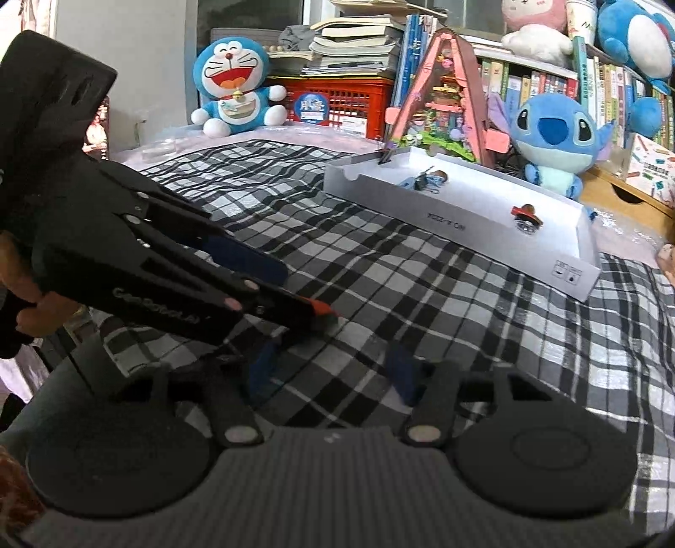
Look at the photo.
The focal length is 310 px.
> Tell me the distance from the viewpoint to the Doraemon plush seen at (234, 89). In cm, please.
approximately 59.5 centimetres
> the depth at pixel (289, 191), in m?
approximately 0.345 metres
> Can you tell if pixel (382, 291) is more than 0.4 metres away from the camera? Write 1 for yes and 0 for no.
0
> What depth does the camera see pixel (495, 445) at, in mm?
approximately 48 millimetres
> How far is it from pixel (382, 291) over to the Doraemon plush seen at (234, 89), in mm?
approximately 617 millimetres
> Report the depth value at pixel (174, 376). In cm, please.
approximately 7.6 centimetres
